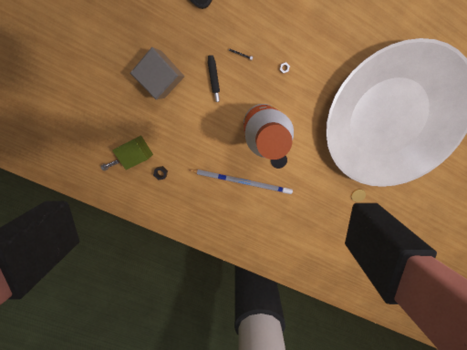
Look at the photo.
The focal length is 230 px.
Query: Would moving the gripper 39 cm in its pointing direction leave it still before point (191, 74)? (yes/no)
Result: No.
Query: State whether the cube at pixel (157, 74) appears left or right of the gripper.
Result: left
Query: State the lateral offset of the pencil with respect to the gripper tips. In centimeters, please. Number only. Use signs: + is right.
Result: 1.7
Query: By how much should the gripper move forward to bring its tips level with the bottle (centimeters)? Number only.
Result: 11.6
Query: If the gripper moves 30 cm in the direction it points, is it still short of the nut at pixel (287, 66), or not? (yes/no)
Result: No.
